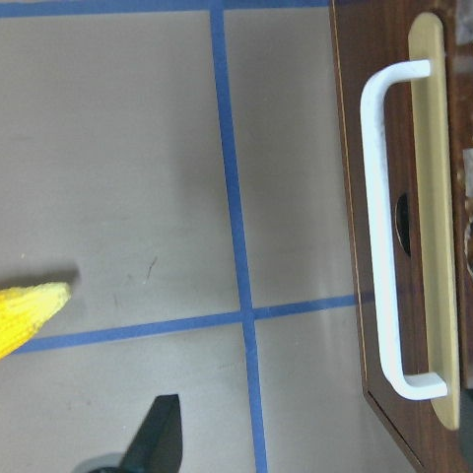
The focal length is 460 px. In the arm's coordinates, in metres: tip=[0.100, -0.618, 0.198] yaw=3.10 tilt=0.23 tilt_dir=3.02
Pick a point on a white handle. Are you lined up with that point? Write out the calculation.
White handle: pixel (427, 384)
Where the gripper would land: (237, 275)
Error right in the picture ≈ 0.077 m
Error up in the picture ≈ -0.030 m
Picture right, in the arm's axes = (cos(yaw), sin(yaw)) = (cos(3.10), sin(3.10)) = (-0.999, 0.042)
Picture up, in the arm's axes = (-sin(yaw), cos(yaw)) = (-0.042, -0.999)
Move = error right · picture right + error up · picture up = 0.077 · (-0.999, 0.042) + (-0.030) · (-0.042, -0.999) = (-0.076, 0.033) m
Target = tip + move = (0.100, -0.618) + (-0.076, 0.033) = (0.024, -0.585) m
Length of the move = √((-0.076)² + 0.033²) = 0.083 m
Lined up (within 0.02 m)? 0.083 ≥ 0.02, so no
